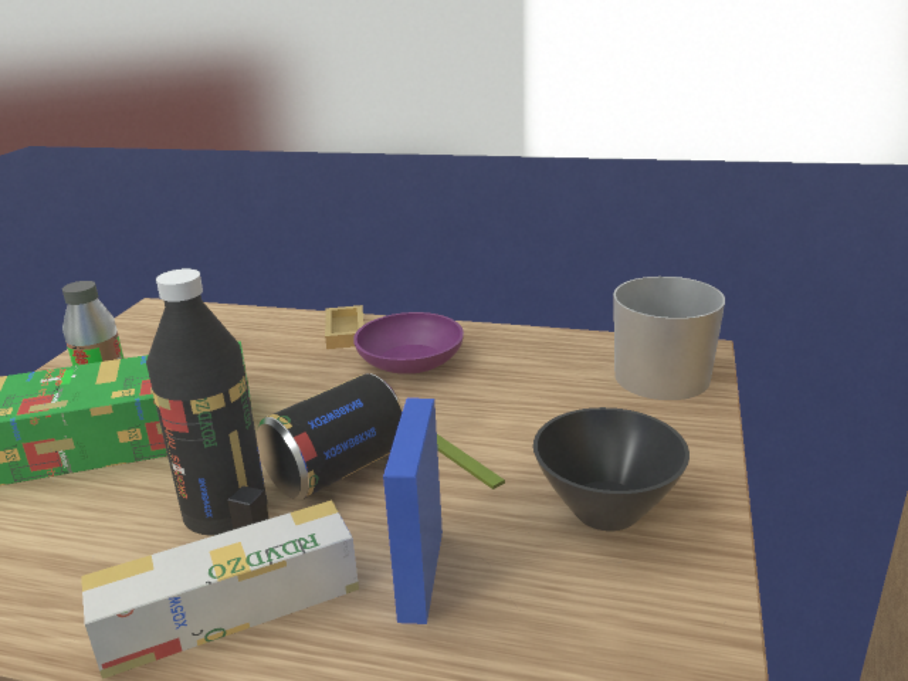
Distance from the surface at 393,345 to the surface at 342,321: 0.09 m
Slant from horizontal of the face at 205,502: 90 deg
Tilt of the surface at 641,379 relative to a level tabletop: 86 deg
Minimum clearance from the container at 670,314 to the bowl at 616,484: 0.12 m
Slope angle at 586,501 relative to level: 64 deg
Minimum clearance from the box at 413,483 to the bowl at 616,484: 0.07 m
